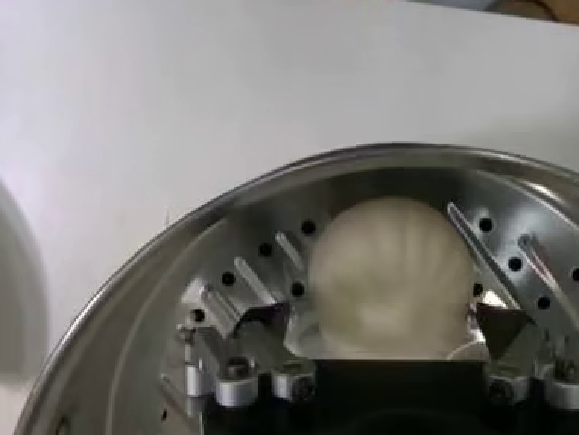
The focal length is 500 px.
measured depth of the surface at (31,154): 39.8 cm
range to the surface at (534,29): 35.7 cm
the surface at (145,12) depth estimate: 37.9 cm
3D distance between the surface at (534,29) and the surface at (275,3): 19.7 cm
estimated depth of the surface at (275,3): 37.1 cm
